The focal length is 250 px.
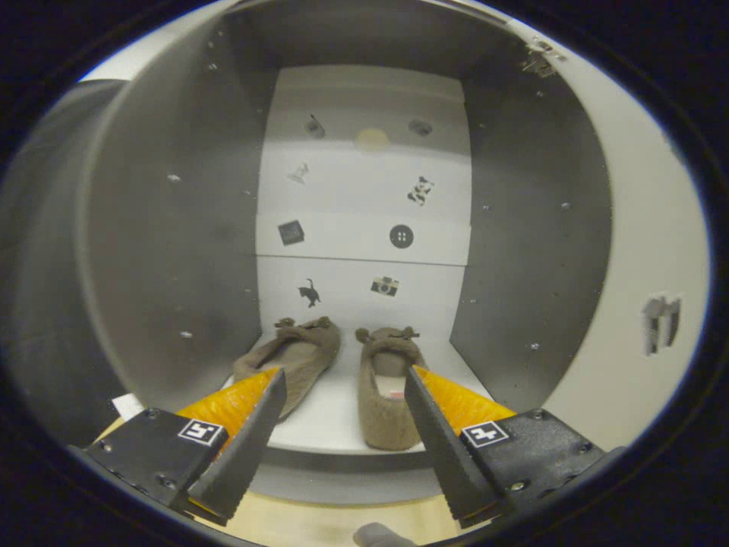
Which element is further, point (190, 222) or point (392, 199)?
point (392, 199)

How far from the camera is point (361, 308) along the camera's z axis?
0.396 metres

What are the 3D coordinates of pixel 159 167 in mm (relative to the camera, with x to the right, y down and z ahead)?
(-158, -98, 122)

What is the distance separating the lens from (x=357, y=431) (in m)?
0.185

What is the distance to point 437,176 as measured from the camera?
1.193 feet

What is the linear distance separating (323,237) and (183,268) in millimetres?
227

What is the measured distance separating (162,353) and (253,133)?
0.341 meters

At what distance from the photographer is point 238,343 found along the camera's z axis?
0.298 meters

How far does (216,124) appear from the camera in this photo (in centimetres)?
17.7

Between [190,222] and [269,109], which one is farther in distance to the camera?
[269,109]

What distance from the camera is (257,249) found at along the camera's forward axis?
0.364 metres

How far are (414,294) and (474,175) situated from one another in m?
0.259

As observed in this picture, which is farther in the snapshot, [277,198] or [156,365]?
[277,198]

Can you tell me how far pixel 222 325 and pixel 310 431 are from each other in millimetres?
176

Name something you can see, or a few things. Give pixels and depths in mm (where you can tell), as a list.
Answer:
- bottom shelf [326,425]: 189 mm
- shoes [381,407]
- shoe cabinet [534,229]: 222 mm

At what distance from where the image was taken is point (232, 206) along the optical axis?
26.2 cm

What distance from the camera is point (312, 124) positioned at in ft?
1.102

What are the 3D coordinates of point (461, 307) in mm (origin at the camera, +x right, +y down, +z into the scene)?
(167, 65, 393)
